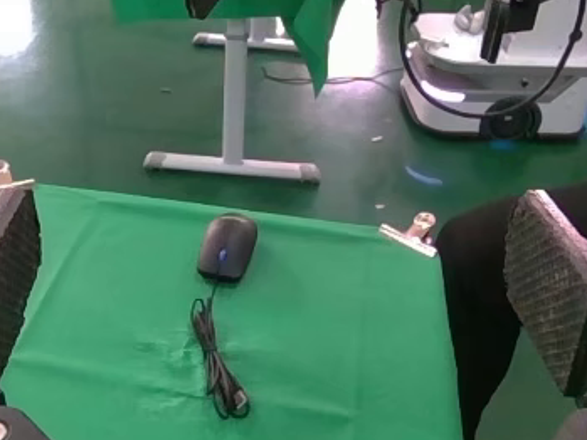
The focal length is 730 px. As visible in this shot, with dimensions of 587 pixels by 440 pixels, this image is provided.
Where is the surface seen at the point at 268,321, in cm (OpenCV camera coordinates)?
(-3.0, 11.1, 81.4)

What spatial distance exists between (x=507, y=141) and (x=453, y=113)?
228mm

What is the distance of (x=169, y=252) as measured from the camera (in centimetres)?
88.3

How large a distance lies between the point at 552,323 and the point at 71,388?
64.6 centimetres

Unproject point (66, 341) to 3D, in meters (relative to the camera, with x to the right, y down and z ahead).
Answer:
(-0.239, 0.128, 0.757)

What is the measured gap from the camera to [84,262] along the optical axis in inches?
33.55

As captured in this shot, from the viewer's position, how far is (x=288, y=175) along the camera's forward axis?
212.6 centimetres

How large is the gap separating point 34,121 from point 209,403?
1834 millimetres

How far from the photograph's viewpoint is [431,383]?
2.523ft

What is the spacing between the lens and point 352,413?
72.7 cm

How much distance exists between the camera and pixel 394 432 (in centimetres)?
71.6

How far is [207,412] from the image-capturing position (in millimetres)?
709

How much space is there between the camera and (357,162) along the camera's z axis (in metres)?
2.275

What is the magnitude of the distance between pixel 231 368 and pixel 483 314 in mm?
299

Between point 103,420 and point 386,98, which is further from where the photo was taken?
point 386,98

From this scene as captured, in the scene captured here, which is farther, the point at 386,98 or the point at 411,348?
the point at 386,98
